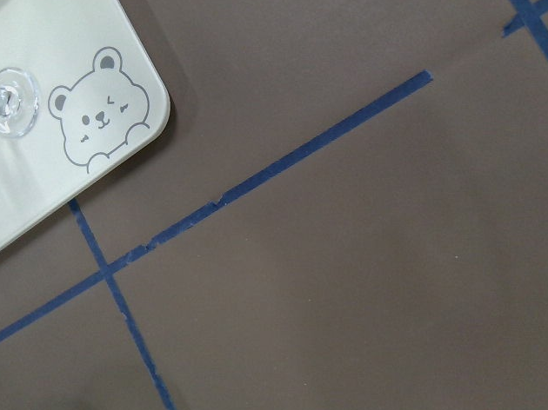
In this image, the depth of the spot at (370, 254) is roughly 0.306 m.
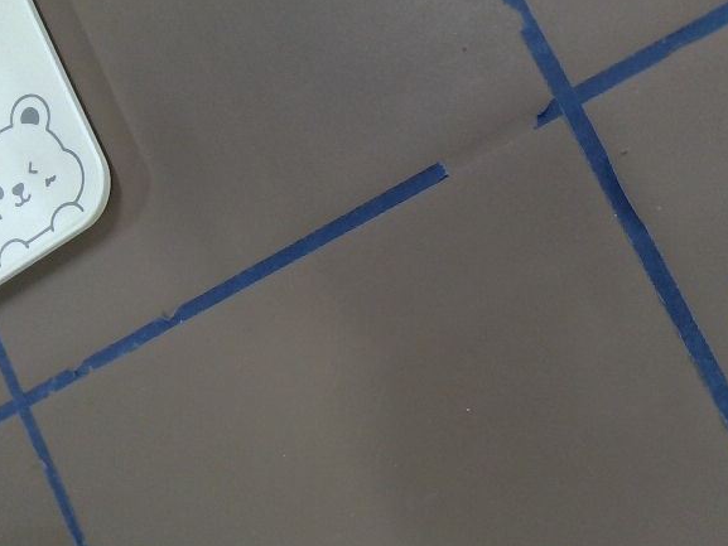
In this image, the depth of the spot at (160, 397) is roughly 0.372 m.
